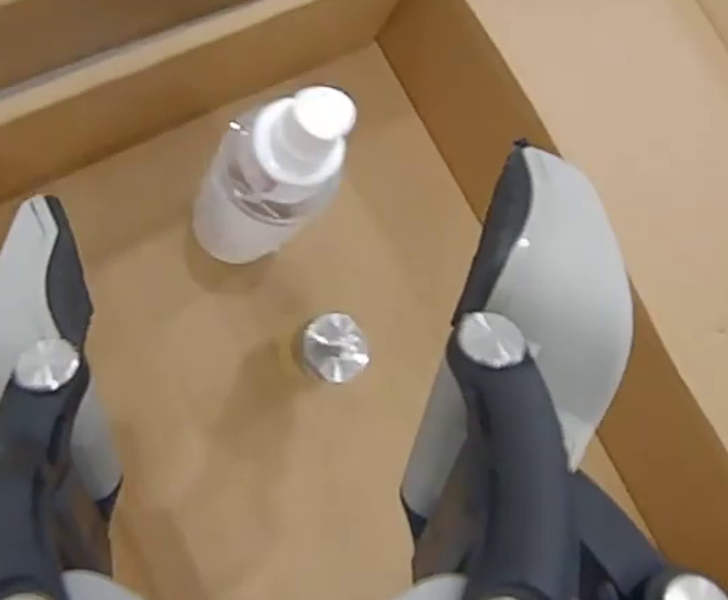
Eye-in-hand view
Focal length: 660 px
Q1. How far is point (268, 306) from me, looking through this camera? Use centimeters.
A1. The depth is 28.7 centimeters.

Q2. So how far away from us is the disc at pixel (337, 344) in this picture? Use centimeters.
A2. Around 24.5 centimeters.

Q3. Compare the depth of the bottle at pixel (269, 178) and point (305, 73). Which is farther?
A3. I'd go with point (305, 73).

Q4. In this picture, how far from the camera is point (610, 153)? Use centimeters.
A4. Estimated at 28.0 centimeters.

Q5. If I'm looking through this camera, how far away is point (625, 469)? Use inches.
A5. Close to 12.9 inches.

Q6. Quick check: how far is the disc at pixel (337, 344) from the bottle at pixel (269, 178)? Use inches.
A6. I get 3.3 inches.

